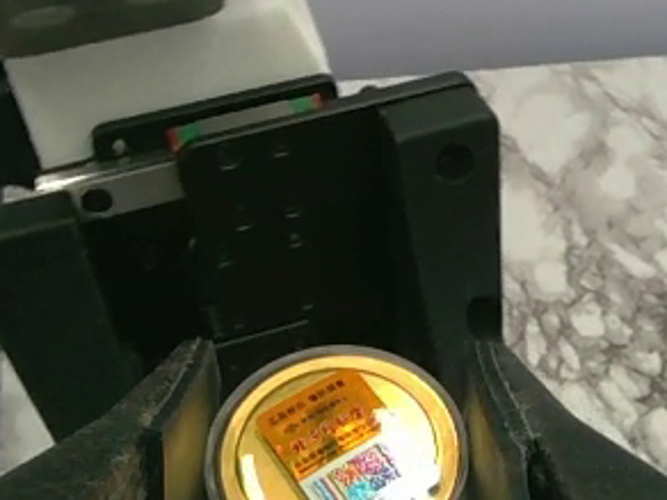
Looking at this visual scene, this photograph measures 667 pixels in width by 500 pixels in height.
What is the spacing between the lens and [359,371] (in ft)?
0.47

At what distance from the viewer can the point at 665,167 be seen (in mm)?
695

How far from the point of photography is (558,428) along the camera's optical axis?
4.01 inches

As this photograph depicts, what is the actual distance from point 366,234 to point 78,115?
0.205 ft

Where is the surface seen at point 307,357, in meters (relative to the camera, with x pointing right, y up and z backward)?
(-0.004, -0.017, -0.146)

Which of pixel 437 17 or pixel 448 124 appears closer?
pixel 448 124

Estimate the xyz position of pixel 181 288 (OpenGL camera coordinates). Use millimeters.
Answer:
(-33, -8, -199)

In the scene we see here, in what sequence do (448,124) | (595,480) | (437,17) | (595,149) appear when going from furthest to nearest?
1. (437,17)
2. (595,149)
3. (448,124)
4. (595,480)

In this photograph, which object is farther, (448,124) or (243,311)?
(243,311)

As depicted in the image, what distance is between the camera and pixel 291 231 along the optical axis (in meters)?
0.19

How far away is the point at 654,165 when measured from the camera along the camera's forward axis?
2.285 ft

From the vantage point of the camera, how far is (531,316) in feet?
1.88

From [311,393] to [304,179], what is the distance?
0.05m

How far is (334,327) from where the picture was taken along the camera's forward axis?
20.4 cm

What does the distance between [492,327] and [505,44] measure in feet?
2.22

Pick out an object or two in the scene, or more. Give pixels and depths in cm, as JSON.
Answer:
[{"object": "lid", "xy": [339, 457], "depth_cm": 13.3}]

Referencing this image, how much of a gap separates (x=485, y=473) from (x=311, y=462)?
0.03 metres

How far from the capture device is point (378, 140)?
0.18 meters
